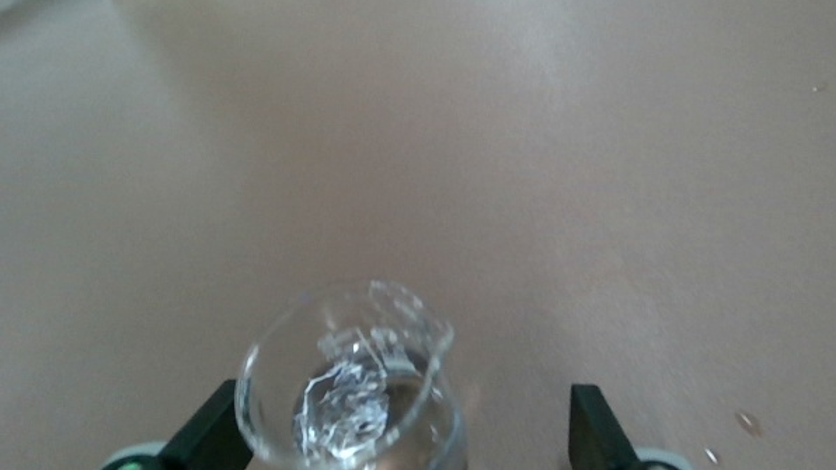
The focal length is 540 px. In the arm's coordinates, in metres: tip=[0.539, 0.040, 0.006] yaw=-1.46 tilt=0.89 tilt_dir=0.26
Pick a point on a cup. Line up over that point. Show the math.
Cup: pixel (344, 401)
Going straight down, the gripper lands at: (416, 394)
Offset right in the image: about -0.019 m
Offset up in the image: about -0.005 m
Image right, in the arm's axes = (cos(yaw), sin(yaw)) = (cos(-1.46), sin(-1.46)) = (0.111, -0.994)
Image up, in the arm's axes = (-sin(yaw), cos(yaw)) = (0.994, 0.111)
Move = offset right * image right + offset up * image up = -0.019 * (0.111, -0.994) + (-0.005) * (0.994, 0.111) = (-0.007, 0.018) m
Target = tip + move = (0.539, 0.040) + (-0.007, 0.018) = (0.532, 0.058) m
Distance to move = sqrt((-0.007)^2 + 0.018^2) = 0.019 m
Lined up before the move (within 0.02 m)? 0.019 < 0.02, so yes
